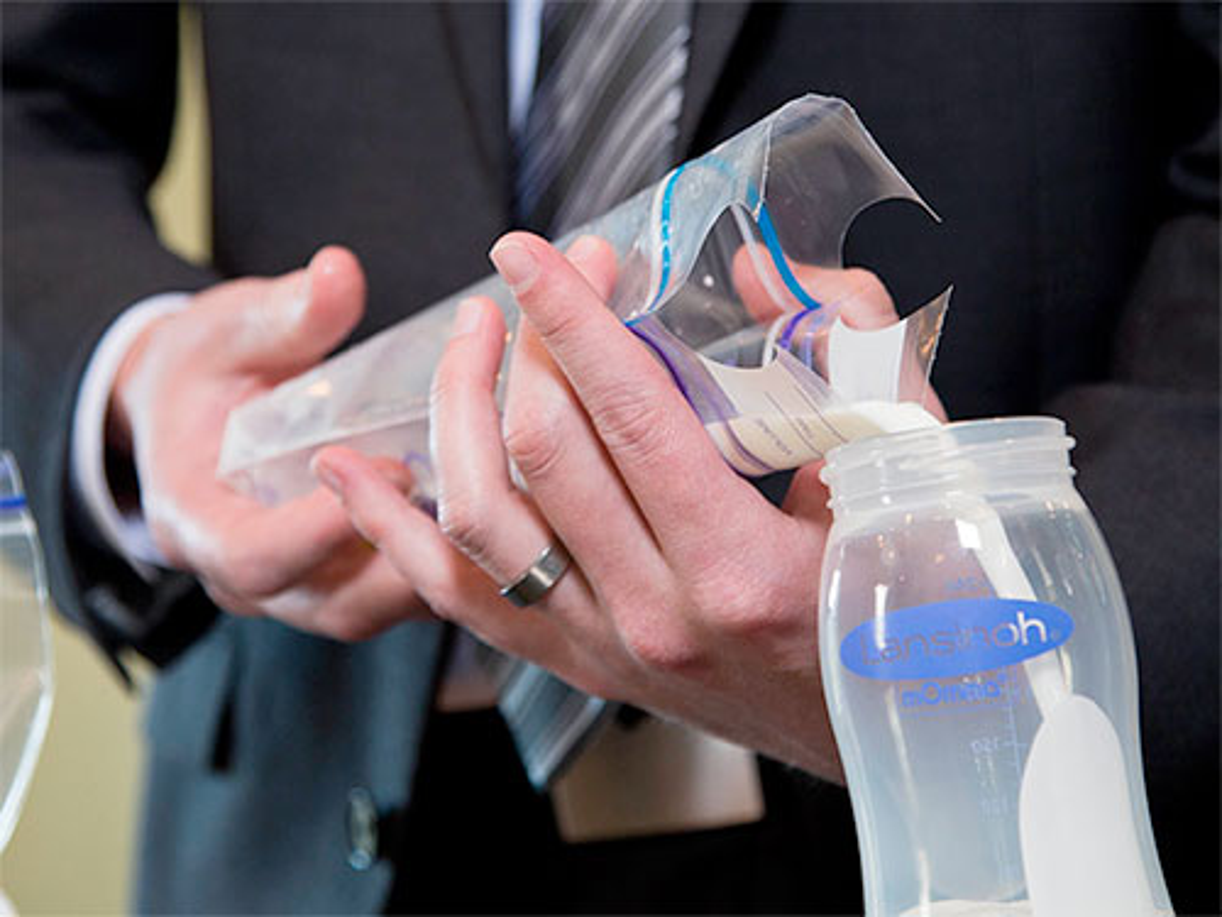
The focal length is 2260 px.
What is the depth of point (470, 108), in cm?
77.9
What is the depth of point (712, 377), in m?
0.525
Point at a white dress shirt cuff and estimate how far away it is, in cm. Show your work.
Pixel: (94, 436)
Edges: (111, 546), (128, 309)
Size in the image = sqrt((128 - 111)^2 + (546 - 309)^2) = 238 px
Actual size: about 7.9 cm
Depth = focal length * actual size / size in the image = 2260 * 7.9 / 238 = 75.0 cm
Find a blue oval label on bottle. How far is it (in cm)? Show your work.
Pixel: (954, 639)
Edges: (841, 654), (1071, 622)
Size in the image = sqrt((1071 - 841)^2 + (654 - 622)^2) = 232 px
Actual size: about 4.5 cm
Depth = focal length * actual size / size in the image = 2260 * 4.5 / 232 = 43.8 cm
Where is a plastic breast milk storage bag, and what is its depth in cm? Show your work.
Pixel: (675, 301)
Edges: (226, 448), (920, 199)
Size in the image = sqrt((920 - 226)^2 + (448 - 199)^2) = 737 px
Actual size: about 17.2 cm
Depth = focal length * actual size / size in the image = 2260 * 17.2 / 737 = 52.7 cm
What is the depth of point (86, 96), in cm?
88.5
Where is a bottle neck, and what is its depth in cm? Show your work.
Pixel: (947, 463)
Edges: (824, 480), (1071, 446)
Size in the image = sqrt((1071 - 824)^2 + (480 - 446)^2) = 249 px
Actual size: about 4.9 cm
Depth = focal length * actual size / size in the image = 2260 * 4.9 / 249 = 44.5 cm
